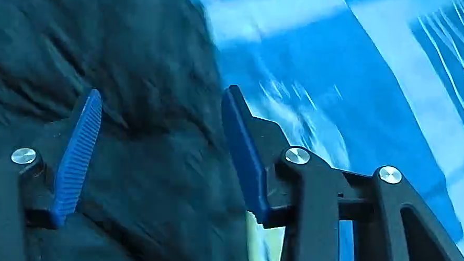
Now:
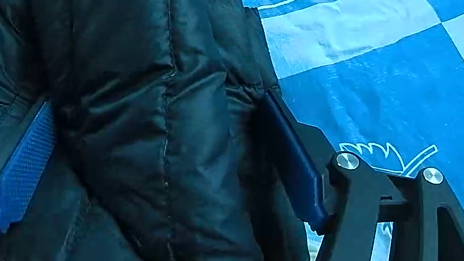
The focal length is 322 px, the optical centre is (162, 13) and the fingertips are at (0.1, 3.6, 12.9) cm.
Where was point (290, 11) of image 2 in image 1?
[225, 0]
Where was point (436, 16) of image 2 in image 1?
[343, 1]
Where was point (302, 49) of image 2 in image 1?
[238, 30]
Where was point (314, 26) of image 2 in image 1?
[245, 12]
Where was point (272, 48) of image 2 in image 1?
[215, 30]
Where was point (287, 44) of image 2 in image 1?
[227, 26]
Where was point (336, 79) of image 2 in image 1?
[260, 45]
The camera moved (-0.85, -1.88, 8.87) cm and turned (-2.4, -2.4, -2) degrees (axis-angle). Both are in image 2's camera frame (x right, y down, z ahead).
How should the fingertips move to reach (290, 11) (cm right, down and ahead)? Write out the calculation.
Same point in image 1: (225, 0)
Lens distortion: too large to triangulate
Depth ≈ 17.9 cm
Right of the camera ≈ 7.5 cm
Down from the camera ≈ -0.1 cm
From the fingertips = (right, down, depth) − fingertips = (7.5, -0.1, 17.9) − (0.1, 3.6, 12.9) = (7.4, -3.7, 5.0) cm
Between the fingers? no
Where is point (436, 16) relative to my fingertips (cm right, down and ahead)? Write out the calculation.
Same point in image 1: (343, 1)
Lens distortion: too large to triangulate
Depth ≈ 15.0 cm
Right of the camera ≈ 17.6 cm
Down from the camera ≈ 0.2 cm
From the fingertips = (right, down, depth) − fingertips = (17.6, 0.2, 15.0) − (0.1, 3.6, 12.9) = (17.5, -3.4, 2.1) cm
Between the fingers? no
